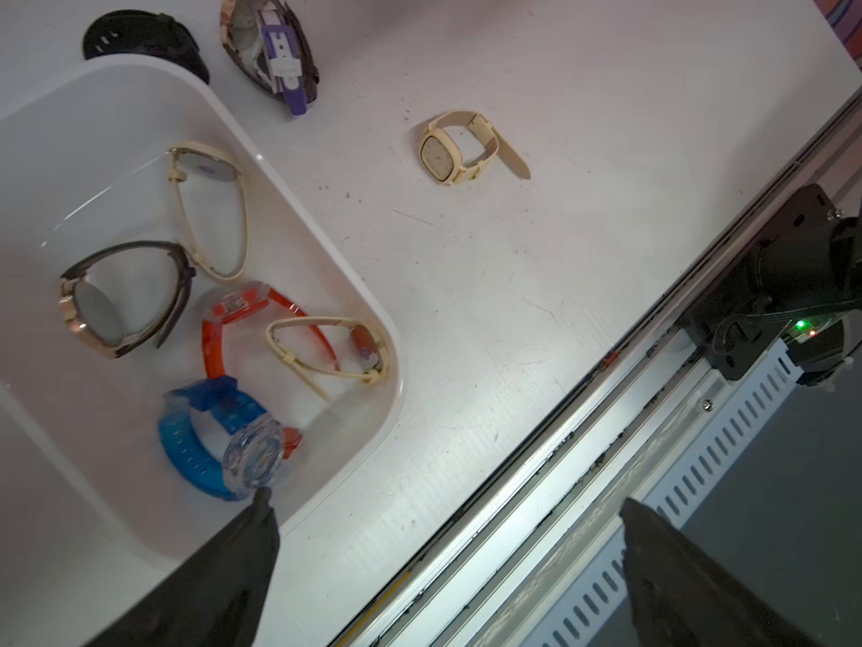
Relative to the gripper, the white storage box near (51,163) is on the left.
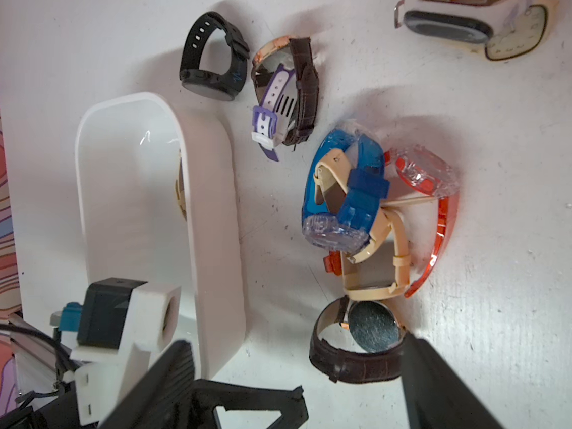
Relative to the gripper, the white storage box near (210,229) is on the left.
